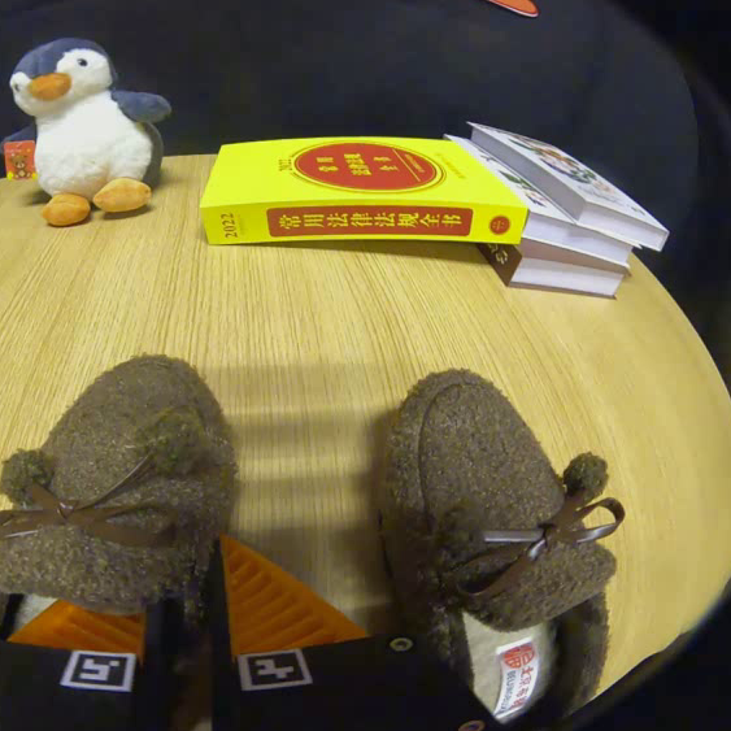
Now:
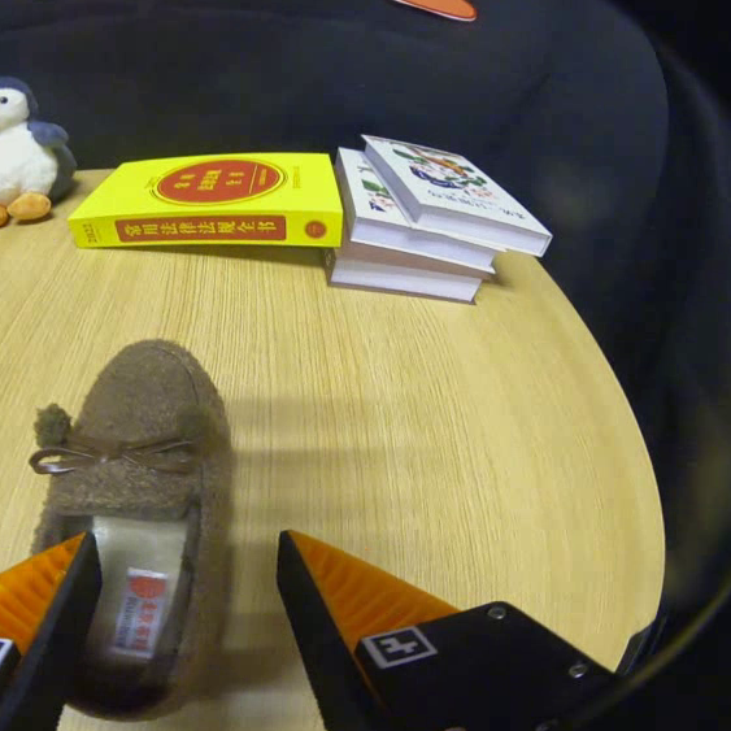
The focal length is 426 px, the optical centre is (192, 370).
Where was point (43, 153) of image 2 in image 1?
[135, 129]
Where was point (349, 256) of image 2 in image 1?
[523, 253]
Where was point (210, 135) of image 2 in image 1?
[296, 120]
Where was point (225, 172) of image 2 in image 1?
[366, 156]
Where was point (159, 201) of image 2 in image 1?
[315, 187]
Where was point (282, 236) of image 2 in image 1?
[465, 232]
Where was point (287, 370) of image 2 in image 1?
[525, 387]
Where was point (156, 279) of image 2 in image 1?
[333, 283]
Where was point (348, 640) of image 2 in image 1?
on the gripper
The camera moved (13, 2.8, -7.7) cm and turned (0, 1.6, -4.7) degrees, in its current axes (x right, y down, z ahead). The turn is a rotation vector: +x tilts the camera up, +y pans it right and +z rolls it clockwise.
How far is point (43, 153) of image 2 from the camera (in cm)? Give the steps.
Match in image 1: (135, 129)
Lens distortion: too large to triangulate
Depth ≈ 41.9 cm
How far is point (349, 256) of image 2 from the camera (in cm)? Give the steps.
Match in image 1: (523, 253)
Lens distortion: too large to triangulate
Depth ≈ 32.9 cm
